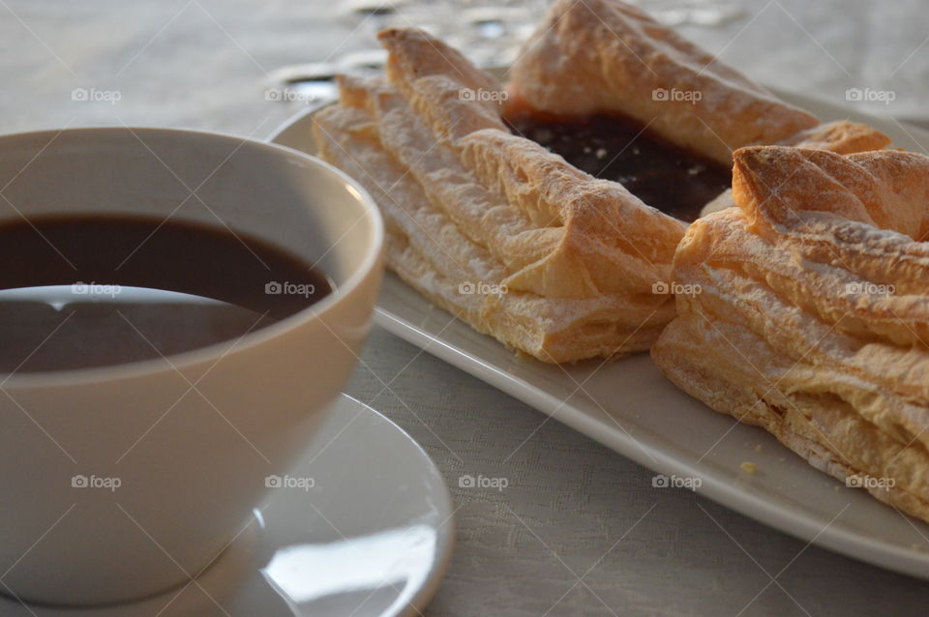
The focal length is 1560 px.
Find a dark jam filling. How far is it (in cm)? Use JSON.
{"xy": [629, 159], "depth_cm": 37.7}
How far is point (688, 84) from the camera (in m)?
0.387
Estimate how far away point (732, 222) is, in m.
0.315
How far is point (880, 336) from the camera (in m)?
0.291
